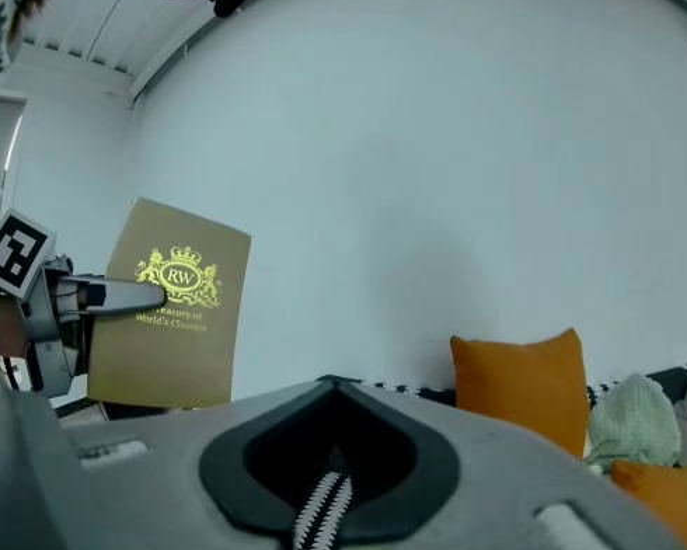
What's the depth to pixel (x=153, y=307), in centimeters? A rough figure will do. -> 17 cm
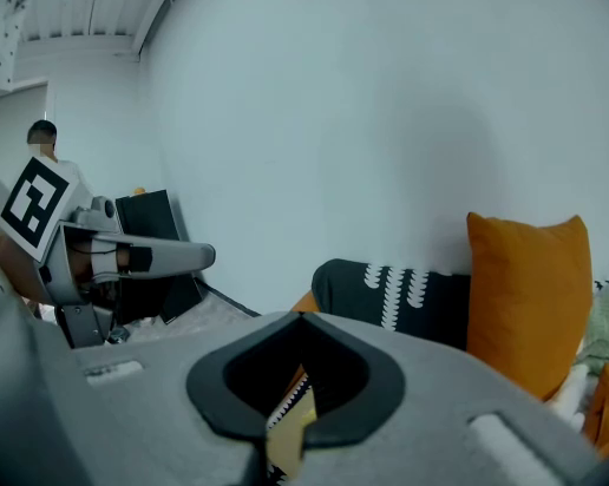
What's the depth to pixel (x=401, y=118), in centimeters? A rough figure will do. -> 34 cm
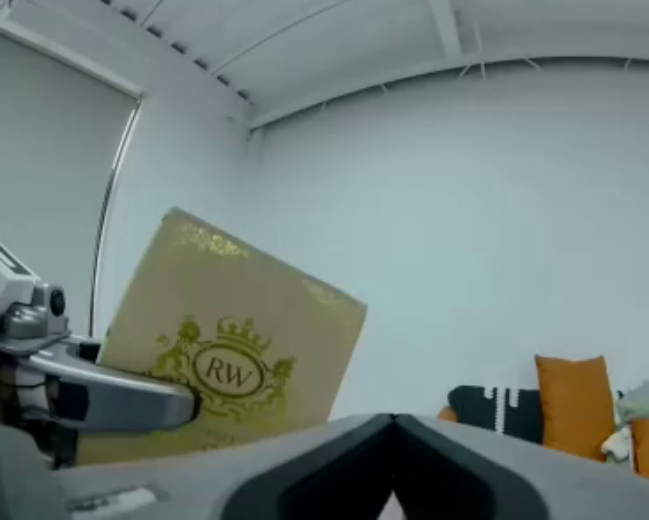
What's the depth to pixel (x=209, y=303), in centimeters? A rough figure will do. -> 18 cm
